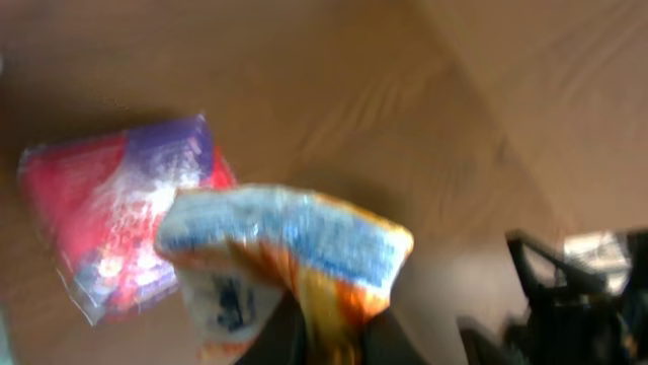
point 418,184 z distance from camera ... 52.0 centimetres
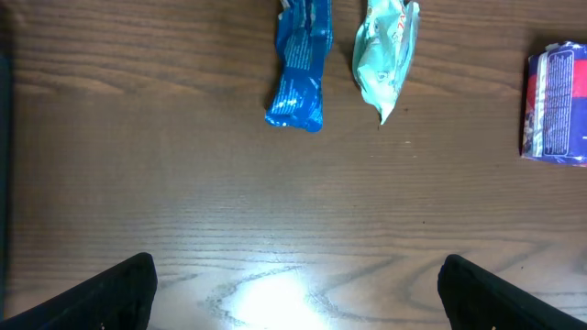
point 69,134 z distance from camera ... 28.0 centimetres
